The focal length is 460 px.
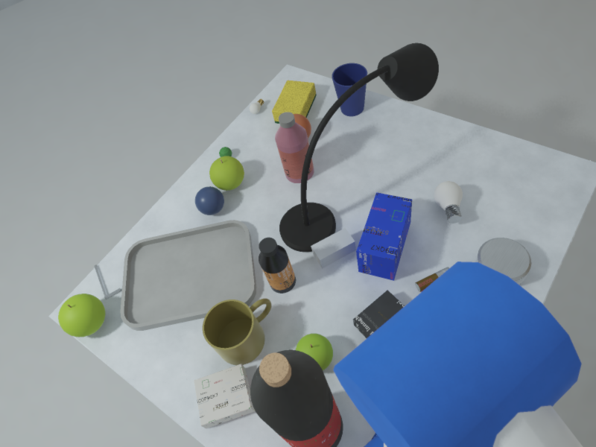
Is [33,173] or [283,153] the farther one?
[33,173]

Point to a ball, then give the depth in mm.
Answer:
(209,200), 934 mm

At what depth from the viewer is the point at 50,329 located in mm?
1636

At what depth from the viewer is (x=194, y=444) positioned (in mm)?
1347

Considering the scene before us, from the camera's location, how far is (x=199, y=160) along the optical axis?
107.5cm

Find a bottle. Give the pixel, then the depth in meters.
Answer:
(276, 266), 0.775 meters

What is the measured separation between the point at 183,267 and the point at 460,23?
192.4cm

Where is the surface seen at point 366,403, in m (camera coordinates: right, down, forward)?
(0.035, 0.093, 0.241)

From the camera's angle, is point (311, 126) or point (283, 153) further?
point (311, 126)

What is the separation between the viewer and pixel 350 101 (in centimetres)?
103.0

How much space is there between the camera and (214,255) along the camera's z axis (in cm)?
91.9

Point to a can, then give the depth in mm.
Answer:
(506, 258), 783 mm

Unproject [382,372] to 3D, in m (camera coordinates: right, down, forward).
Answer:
(0.041, 0.073, 0.226)

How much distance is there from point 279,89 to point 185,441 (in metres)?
1.032

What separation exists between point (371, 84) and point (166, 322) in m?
1.565

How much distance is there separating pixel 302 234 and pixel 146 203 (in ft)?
3.876

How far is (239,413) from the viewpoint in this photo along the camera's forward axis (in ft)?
2.398

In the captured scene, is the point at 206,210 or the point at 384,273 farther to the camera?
the point at 206,210

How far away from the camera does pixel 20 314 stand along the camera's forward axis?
1.693 metres

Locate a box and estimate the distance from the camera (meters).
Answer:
(223, 396), 0.742 meters

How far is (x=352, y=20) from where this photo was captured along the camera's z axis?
2.348m
